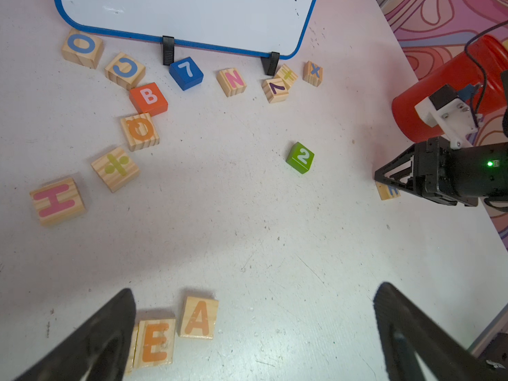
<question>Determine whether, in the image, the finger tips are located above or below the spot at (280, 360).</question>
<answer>above</answer>
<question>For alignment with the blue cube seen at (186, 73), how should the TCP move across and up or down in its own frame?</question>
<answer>7.1 centimetres left, 6.2 centimetres up</answer>
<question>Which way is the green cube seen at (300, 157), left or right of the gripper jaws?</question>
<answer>right</answer>
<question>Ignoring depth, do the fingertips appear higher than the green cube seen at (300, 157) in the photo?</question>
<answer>no</answer>
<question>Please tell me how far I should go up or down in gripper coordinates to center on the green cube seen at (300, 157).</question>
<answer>3.4 centimetres down</answer>
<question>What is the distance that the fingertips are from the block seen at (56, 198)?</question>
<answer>18.3 centimetres</answer>
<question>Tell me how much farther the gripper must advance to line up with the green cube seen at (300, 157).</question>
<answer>22.0 centimetres</answer>
